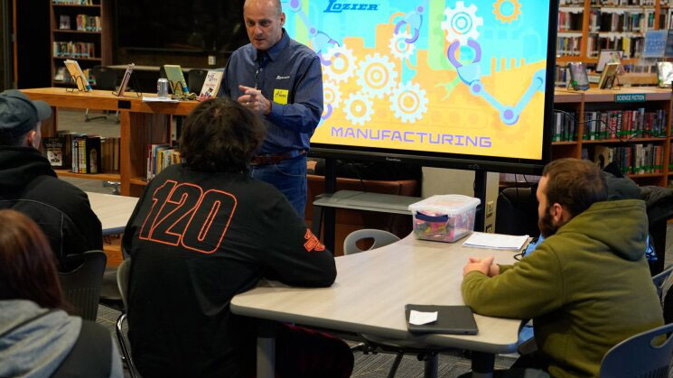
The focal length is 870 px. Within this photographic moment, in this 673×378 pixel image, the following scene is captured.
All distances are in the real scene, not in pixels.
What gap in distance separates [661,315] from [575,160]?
50cm

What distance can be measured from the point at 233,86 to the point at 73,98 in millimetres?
1949

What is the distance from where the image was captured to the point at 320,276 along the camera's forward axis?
2611mm

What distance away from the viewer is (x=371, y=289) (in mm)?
2681

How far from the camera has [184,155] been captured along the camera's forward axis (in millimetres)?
2621

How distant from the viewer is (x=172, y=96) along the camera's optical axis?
5.56 m

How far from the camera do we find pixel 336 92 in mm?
4820

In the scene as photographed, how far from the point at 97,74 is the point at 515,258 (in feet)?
23.0

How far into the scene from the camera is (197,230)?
2.47 metres

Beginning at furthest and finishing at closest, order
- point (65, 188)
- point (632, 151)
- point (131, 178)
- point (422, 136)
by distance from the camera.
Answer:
point (632, 151) → point (131, 178) → point (422, 136) → point (65, 188)

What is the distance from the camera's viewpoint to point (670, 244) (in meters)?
6.69

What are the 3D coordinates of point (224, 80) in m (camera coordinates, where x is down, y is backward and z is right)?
(-0.54, -4.31, -0.56)

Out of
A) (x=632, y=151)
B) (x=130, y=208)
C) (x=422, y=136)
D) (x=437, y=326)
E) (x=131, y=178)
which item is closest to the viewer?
(x=437, y=326)

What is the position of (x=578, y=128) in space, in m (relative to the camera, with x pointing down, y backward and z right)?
(-0.48, -6.88, 1.91)

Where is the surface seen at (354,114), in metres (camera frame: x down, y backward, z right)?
(-0.41, -4.80, 0.10)

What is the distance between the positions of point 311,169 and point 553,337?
343 cm

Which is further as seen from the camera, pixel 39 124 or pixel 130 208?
pixel 130 208

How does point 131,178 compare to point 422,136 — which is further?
point 131,178

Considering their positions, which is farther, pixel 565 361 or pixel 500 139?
pixel 500 139

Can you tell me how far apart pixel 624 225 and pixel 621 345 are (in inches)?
13.5

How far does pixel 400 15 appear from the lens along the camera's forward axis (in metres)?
4.59

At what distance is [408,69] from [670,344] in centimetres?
251

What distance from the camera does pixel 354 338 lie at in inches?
156
